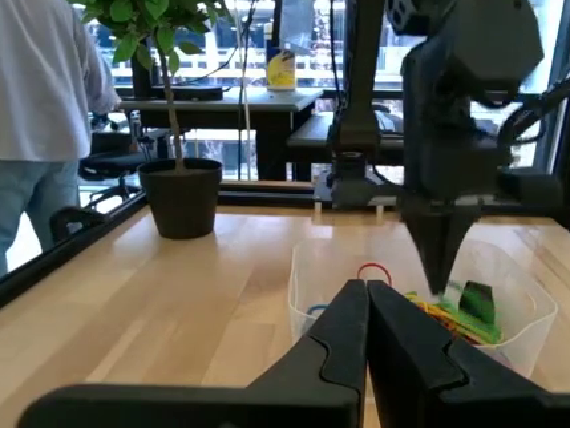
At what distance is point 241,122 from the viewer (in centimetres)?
119.1

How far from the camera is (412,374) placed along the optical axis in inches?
2.61

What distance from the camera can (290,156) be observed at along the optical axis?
3.822 feet

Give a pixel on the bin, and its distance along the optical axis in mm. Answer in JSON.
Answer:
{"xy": [311, 282], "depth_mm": 491}

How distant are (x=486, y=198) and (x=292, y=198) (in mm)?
471

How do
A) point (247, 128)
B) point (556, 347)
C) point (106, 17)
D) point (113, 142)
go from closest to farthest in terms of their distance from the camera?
point (556, 347)
point (106, 17)
point (247, 128)
point (113, 142)

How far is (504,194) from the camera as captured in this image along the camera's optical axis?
339 millimetres

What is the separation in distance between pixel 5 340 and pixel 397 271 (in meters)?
0.414

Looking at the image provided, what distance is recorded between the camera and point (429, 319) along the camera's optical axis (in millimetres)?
78

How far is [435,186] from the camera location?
30.5cm

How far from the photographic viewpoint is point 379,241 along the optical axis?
61.3 cm

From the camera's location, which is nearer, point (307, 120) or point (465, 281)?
point (465, 281)

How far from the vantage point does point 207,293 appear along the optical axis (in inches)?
19.05

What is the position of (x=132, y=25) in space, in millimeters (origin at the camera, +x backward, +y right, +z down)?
(-566, -193, -239)

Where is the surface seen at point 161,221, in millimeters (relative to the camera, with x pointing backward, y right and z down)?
(-628, -175, 11)

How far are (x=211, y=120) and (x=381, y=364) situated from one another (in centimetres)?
117.6

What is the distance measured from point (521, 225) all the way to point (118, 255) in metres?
0.607

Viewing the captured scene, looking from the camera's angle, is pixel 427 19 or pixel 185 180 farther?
pixel 185 180
